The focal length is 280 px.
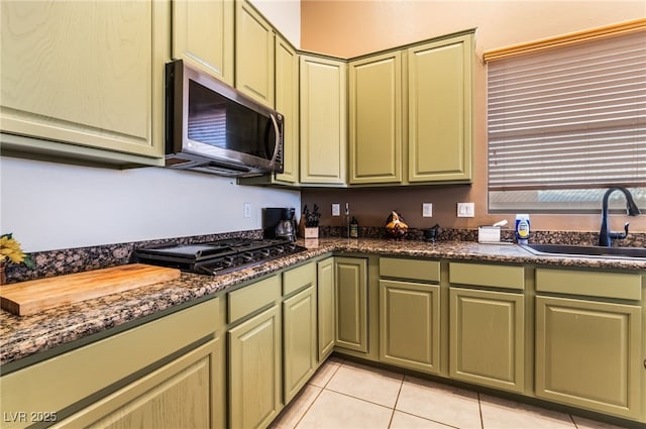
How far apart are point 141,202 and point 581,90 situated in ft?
9.81

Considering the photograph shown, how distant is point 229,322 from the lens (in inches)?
44.9

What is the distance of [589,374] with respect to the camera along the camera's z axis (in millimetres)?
1521

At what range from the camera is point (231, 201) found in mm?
2018

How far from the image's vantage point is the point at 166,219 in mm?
1531

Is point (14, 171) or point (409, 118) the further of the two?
point (409, 118)

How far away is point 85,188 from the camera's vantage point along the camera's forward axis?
118 cm

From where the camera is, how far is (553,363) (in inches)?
62.5

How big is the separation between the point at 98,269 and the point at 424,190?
2.27m

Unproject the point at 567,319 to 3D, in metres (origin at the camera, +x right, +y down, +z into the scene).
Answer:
(1.33, 0.57, 1.54)

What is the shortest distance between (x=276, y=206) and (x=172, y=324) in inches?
65.0

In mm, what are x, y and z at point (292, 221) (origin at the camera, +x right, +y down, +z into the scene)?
(-254, 58, 2344)

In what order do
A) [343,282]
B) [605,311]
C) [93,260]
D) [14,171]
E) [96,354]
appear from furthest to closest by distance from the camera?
[343,282]
[605,311]
[93,260]
[14,171]
[96,354]

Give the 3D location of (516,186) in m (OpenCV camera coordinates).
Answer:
(1.52, -0.22, 2.24)

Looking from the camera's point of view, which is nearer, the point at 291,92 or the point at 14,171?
the point at 14,171

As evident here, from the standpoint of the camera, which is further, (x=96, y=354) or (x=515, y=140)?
(x=515, y=140)

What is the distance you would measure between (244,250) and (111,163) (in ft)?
2.30

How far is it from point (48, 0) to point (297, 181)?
5.10 ft

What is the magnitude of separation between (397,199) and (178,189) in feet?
5.81

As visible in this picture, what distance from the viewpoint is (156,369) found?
0.86 m

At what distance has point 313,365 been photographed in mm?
1815

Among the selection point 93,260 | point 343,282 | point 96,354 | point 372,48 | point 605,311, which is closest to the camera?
point 96,354

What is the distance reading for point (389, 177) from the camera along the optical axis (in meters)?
2.28
